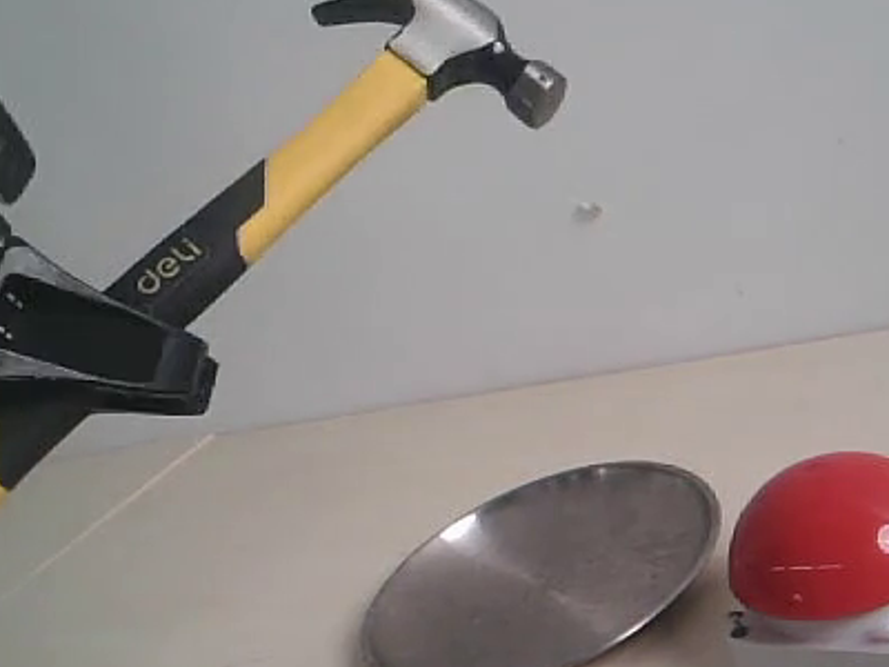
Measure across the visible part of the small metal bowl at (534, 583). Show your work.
True span ≈ 20.2 cm
Edge pixels: (369, 666), (713, 494)
Span in pixels = √((713 − 369)² + (666 − 494)²) = 385 px
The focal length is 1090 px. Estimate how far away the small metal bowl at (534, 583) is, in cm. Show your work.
Distance from the camera = focal length × true span / span in pixels = 1090 × 20.2 / 385 = 57.2 cm
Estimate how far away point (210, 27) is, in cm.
81.9
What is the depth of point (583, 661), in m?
0.493
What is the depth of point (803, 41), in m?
0.631
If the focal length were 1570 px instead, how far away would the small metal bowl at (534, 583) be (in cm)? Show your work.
Distance from the camera = focal length × true span / span in pixels = 1570 × 20.2 / 385 = 82.4 cm
